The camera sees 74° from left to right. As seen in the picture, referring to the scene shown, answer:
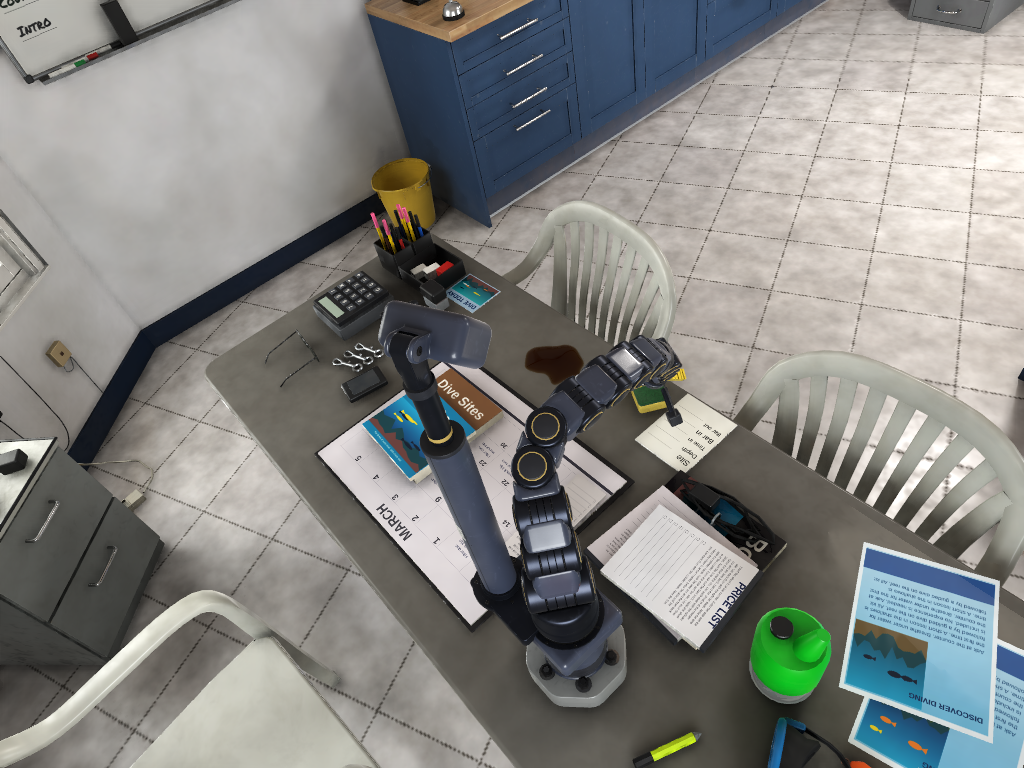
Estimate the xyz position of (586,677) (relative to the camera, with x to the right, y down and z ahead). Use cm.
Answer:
(11.6, 45.7, 106.5)

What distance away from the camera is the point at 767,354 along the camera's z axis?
245.0cm

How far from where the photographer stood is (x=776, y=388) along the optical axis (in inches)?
56.74

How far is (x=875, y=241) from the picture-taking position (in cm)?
273.9

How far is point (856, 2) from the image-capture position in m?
4.135

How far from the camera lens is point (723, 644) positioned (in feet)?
3.638

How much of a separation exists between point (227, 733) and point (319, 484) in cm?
56.9

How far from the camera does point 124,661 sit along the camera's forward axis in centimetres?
137.2

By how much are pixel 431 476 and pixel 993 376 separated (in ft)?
6.326

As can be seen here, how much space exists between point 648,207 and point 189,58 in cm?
197.7

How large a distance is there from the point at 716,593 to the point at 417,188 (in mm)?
2480

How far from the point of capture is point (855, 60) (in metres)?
3.690

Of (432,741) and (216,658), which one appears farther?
(216,658)

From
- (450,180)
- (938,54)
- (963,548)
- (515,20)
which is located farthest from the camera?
(938,54)

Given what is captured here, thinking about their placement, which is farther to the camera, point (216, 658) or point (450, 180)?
point (450, 180)

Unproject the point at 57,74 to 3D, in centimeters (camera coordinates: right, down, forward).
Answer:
(-153.2, -104.3, 230.4)

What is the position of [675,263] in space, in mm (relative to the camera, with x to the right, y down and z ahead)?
(683, -503, 2856)

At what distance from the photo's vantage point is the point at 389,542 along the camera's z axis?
4.401 feet

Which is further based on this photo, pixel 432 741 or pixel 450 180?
pixel 450 180

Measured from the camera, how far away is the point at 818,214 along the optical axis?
2907 millimetres

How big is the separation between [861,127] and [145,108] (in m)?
3.141

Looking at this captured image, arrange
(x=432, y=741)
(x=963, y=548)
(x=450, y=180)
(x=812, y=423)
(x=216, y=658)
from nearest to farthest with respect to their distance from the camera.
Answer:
(x=963, y=548), (x=812, y=423), (x=432, y=741), (x=216, y=658), (x=450, y=180)

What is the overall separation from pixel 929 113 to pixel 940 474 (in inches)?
107.43
